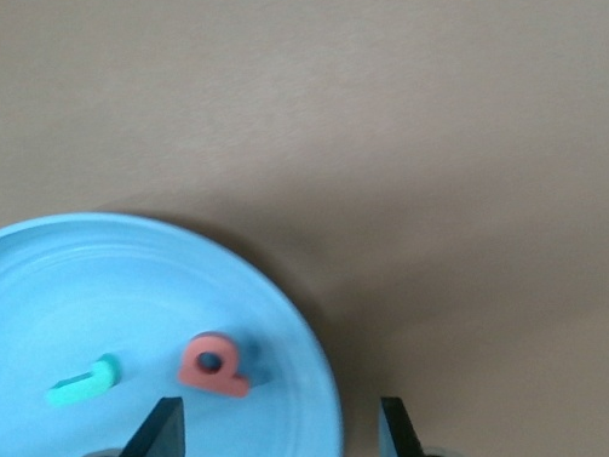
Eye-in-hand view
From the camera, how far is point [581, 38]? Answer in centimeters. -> Close to 20.3 centimeters.
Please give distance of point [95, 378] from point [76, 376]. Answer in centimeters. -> My estimate is 1.0 centimeters.
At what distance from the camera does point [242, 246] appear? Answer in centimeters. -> The depth is 21.0 centimeters.
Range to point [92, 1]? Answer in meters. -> It's roughly 0.195 meters from the lens.
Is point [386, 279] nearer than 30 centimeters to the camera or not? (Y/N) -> Y.
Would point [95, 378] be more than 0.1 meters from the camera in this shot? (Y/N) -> Y.
